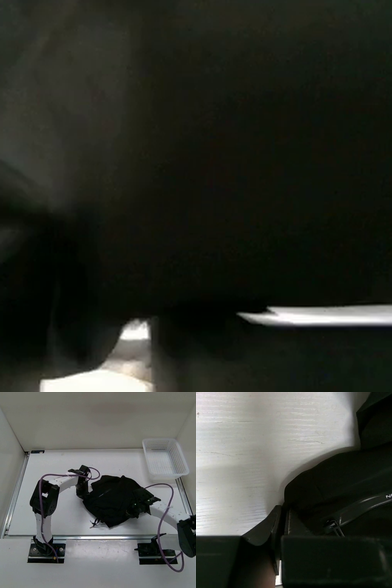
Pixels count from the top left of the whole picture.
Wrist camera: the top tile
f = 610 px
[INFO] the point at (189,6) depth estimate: 0.12 m
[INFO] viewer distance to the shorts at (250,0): 0.11 m
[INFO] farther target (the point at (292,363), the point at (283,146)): the point at (283,146)
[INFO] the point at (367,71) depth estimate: 0.11 m
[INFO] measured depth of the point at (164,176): 0.12 m
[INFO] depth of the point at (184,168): 0.12 m
